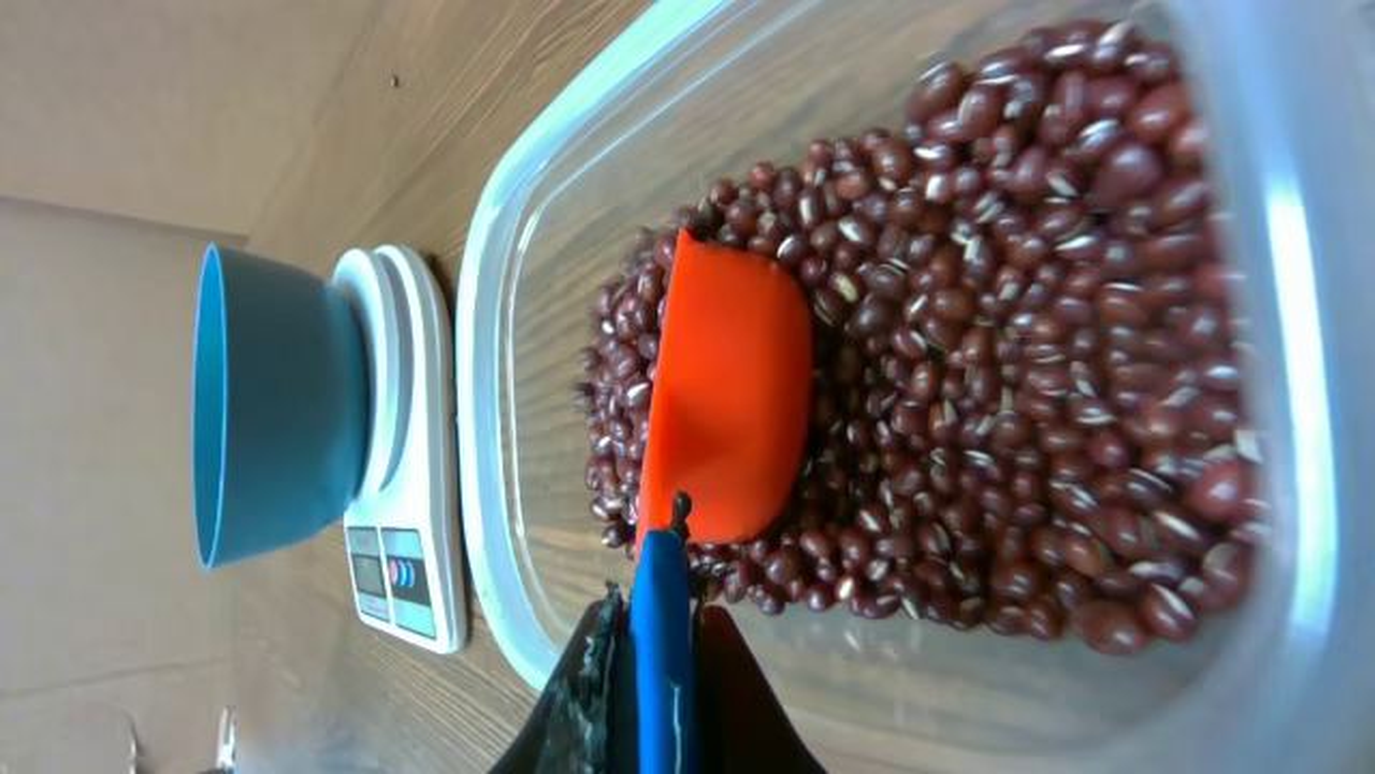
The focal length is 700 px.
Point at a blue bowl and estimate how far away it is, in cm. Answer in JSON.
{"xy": [280, 390], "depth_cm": 30.8}
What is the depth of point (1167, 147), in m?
0.090
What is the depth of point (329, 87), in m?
0.618
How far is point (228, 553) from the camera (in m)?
0.323
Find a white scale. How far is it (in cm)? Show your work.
Pixel: (402, 508)
Endpoints: (387, 245), (410, 640)
Apparent size = sqrt((410 - 387)**2 + (640 - 245)**2) = 396 px
True size ~ 21.2 cm
Depth = focal length * true size / apparent size = 700 * 21.2 / 396 = 37.5 cm
